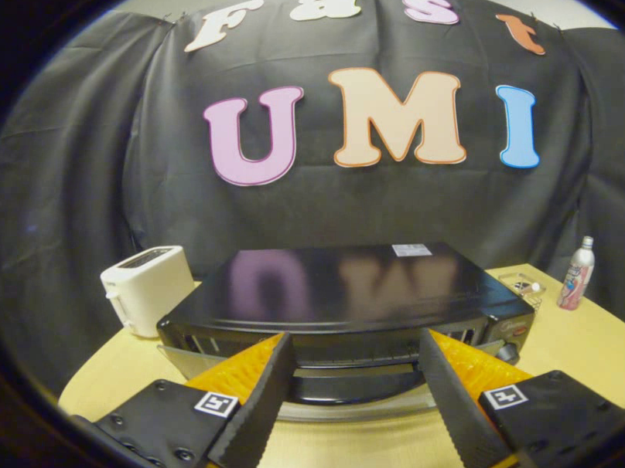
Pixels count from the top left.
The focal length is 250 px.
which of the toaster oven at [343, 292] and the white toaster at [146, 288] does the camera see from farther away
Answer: My answer is the white toaster.
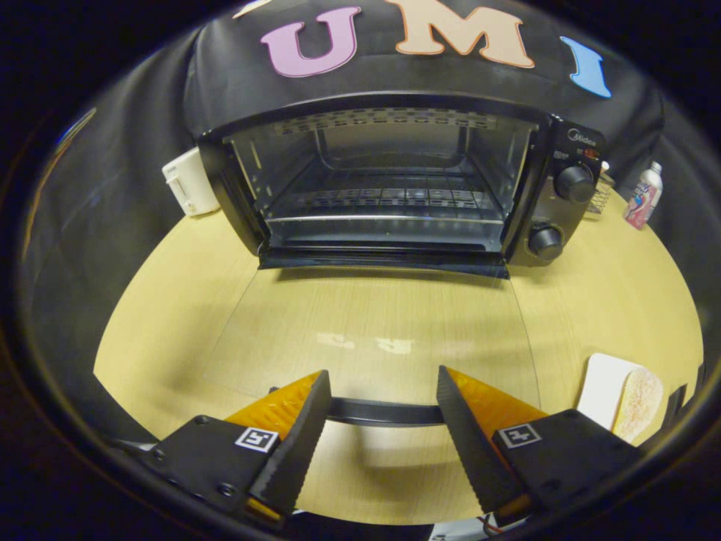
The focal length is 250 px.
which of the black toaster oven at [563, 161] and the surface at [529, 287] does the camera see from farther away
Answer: My answer is the surface at [529, 287].
